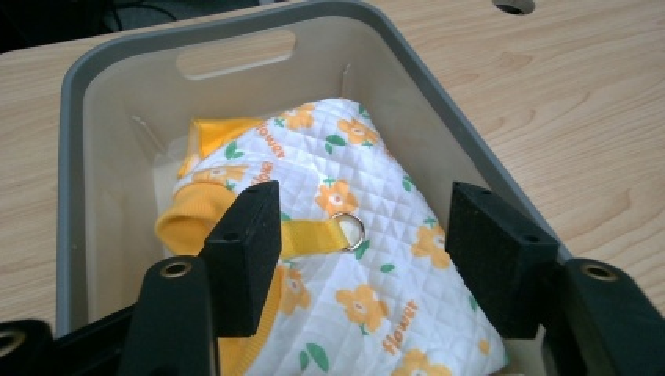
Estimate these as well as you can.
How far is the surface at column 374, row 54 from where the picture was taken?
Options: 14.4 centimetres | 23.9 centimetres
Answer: 23.9 centimetres
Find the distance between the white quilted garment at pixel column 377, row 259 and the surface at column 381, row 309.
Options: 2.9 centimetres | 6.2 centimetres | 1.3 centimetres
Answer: 2.9 centimetres
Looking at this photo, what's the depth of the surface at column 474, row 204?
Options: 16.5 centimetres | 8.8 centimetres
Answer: 8.8 centimetres
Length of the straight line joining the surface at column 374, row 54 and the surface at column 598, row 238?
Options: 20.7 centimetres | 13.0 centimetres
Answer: 20.7 centimetres
